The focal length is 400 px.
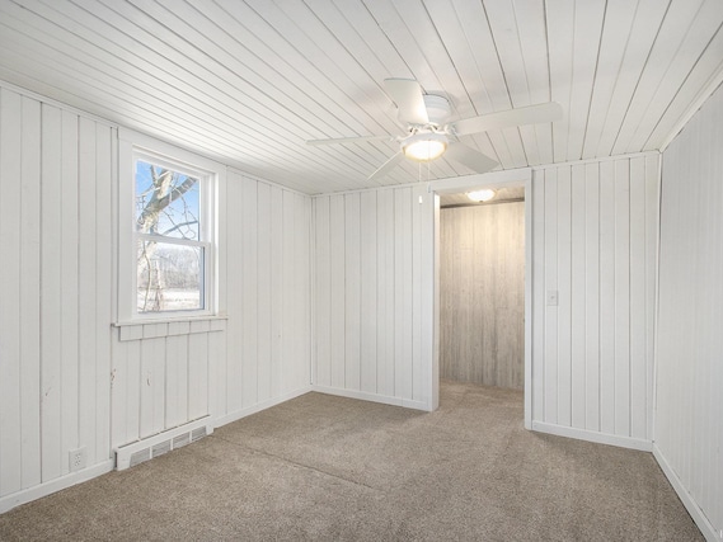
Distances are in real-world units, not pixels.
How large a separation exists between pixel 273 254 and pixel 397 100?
273 centimetres

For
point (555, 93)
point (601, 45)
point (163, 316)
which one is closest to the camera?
point (601, 45)

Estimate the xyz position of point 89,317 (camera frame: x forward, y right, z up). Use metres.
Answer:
(2.57, -1.79, -0.31)

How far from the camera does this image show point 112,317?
8.86 feet

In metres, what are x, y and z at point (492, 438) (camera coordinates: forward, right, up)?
(3.44, 1.10, -1.42)

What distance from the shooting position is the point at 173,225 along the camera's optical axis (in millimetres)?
3254

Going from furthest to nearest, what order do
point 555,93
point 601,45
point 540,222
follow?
1. point 540,222
2. point 555,93
3. point 601,45

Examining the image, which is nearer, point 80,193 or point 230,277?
point 80,193

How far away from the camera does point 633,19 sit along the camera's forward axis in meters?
1.66

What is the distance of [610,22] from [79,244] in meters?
3.08

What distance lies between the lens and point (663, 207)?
307 centimetres

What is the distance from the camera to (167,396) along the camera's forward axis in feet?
10.2

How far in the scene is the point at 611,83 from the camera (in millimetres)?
2174

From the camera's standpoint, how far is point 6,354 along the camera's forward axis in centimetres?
217

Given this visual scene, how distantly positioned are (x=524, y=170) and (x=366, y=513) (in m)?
3.09

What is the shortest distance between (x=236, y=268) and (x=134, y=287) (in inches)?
41.3

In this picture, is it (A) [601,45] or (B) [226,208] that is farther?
(B) [226,208]

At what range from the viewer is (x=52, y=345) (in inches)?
93.3

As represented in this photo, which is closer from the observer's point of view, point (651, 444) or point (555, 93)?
point (555, 93)

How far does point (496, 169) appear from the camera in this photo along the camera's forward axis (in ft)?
12.6

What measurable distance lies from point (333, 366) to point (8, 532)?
123 inches

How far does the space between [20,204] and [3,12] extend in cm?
108

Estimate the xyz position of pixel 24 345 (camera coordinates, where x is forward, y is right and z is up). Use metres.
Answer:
(2.24, -1.96, -0.44)
